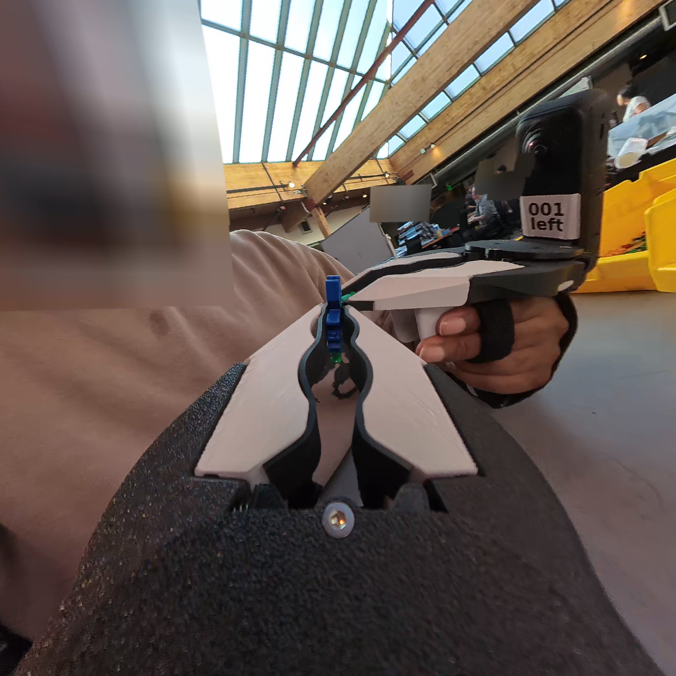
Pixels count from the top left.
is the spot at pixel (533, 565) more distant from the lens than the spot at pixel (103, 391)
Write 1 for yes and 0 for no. 0
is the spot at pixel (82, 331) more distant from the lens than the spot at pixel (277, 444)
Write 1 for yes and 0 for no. 1
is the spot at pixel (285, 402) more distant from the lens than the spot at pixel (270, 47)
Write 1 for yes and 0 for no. 0
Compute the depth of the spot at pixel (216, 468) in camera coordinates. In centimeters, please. 6.4 cm
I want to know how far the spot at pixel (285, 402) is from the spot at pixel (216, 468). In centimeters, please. 2.4 cm
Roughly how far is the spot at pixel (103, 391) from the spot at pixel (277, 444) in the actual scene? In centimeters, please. 22.5 cm
